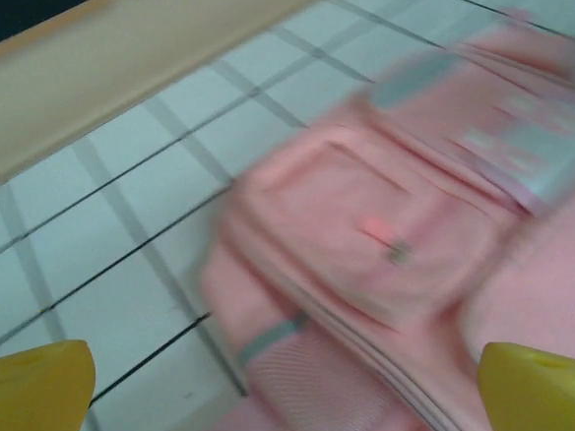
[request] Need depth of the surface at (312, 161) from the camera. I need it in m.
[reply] ~0.298 m.
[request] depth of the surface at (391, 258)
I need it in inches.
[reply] ~9.5 in.
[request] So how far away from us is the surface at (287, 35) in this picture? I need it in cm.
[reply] ~52.3 cm.
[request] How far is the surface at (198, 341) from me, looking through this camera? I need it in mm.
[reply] ~299 mm.
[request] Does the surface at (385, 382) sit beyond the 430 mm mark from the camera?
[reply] No.
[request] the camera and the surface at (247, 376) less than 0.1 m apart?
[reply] No.
